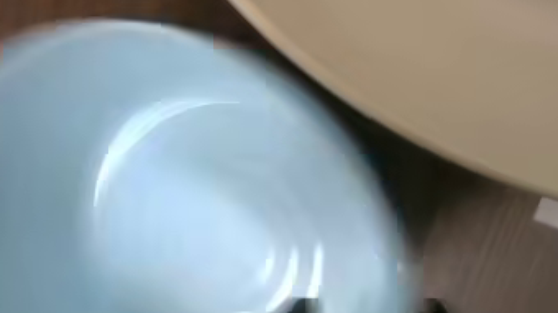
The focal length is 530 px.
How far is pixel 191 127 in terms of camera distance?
0.141m

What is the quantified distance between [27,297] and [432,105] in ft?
0.382

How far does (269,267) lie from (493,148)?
0.083 meters

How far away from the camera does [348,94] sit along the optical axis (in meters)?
0.083

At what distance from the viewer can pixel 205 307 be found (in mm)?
158

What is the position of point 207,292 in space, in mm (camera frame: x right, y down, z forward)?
(-19, 38, 157)

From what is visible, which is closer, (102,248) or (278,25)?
(278,25)

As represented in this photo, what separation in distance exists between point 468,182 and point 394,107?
81 mm

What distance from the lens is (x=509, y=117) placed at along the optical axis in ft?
0.287

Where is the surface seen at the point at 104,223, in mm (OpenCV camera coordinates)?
(-46, 18, 156)

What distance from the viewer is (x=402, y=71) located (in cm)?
9.0

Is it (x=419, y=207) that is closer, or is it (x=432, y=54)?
(x=432, y=54)

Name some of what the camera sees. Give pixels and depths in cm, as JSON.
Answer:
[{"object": "blue bowl", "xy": [143, 233], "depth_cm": 15.6}]

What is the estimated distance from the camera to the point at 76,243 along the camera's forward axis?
15.5 centimetres

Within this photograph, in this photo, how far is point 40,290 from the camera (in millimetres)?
151

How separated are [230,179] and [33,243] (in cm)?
5.1

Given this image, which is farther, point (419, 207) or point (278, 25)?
point (419, 207)

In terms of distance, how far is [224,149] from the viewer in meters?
0.142
